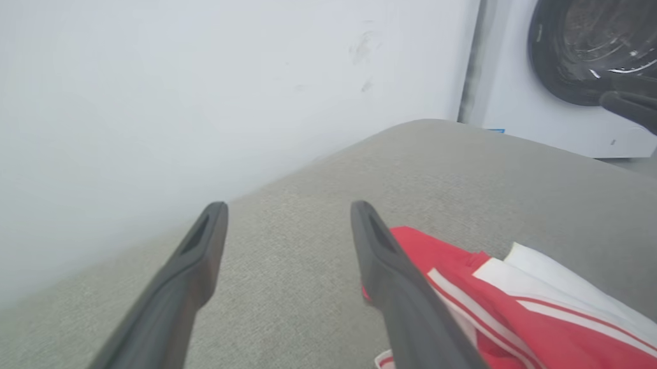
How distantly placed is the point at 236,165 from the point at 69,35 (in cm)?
32.8

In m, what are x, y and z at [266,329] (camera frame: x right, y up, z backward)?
(-0.050, -0.117, -0.245)

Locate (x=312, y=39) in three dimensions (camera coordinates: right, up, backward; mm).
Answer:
(-33, 295, -632)

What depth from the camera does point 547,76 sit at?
113.3 cm

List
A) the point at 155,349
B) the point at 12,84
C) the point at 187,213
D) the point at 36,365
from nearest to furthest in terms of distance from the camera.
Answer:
the point at 155,349 < the point at 36,365 < the point at 12,84 < the point at 187,213

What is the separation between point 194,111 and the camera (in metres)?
0.514

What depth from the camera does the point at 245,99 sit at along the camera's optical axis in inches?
22.58

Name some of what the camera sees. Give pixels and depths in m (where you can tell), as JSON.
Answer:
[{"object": "dark round door", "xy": [607, 28], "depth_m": 1.057}, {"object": "garment", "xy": [563, 345]}]

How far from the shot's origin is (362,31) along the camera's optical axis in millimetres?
720

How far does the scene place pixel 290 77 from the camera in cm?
62.6

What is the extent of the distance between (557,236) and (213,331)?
0.360 m

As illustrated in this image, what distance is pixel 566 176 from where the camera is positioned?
0.450 m

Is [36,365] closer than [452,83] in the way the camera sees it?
Yes

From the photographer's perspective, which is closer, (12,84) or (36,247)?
(12,84)

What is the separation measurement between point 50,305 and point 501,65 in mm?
1318

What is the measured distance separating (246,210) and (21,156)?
0.312 meters

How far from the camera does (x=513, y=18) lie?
104.0 centimetres

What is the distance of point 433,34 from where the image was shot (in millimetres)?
914
